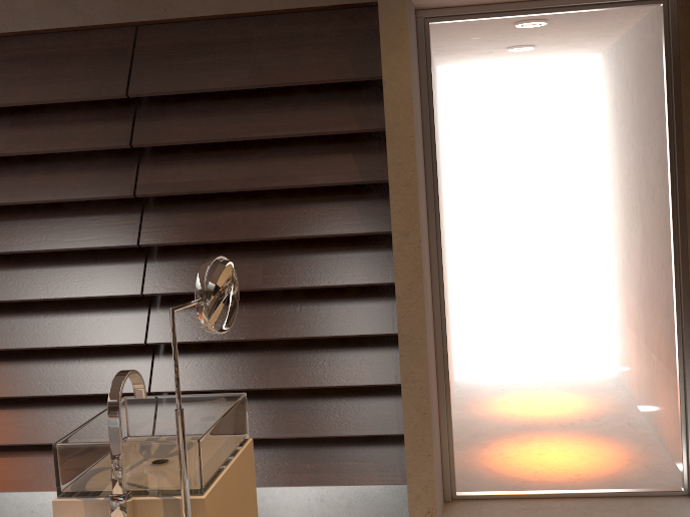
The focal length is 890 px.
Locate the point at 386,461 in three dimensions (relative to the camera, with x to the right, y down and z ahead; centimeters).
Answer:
(16, 77, 340)

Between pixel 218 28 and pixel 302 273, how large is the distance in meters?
1.00

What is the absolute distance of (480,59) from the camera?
11.5 feet

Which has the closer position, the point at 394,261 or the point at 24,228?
the point at 394,261

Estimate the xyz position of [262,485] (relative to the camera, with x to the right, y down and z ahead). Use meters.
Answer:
(-0.31, 0.86, 3.44)

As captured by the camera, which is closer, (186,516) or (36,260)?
(186,516)

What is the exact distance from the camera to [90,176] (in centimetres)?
345

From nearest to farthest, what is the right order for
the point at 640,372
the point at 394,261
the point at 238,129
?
the point at 394,261, the point at 238,129, the point at 640,372

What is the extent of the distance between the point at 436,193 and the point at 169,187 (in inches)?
41.4

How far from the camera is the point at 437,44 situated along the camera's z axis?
11.5 ft

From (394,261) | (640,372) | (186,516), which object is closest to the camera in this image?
(186,516)

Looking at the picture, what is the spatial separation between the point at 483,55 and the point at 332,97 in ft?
2.16

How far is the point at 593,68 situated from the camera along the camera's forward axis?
11.3 ft

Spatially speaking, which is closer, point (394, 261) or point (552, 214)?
point (394, 261)

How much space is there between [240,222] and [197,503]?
1.55m

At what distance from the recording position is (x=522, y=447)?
12.0ft

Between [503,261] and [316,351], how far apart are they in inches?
33.0

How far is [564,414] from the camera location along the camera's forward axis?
360 cm

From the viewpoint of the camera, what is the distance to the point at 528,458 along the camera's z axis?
3.64m

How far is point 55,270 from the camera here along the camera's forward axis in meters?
3.53

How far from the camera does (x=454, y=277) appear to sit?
11.8ft

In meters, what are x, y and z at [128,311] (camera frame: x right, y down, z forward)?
(-0.84, 0.20, 3.51)

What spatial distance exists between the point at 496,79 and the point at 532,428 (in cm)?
142
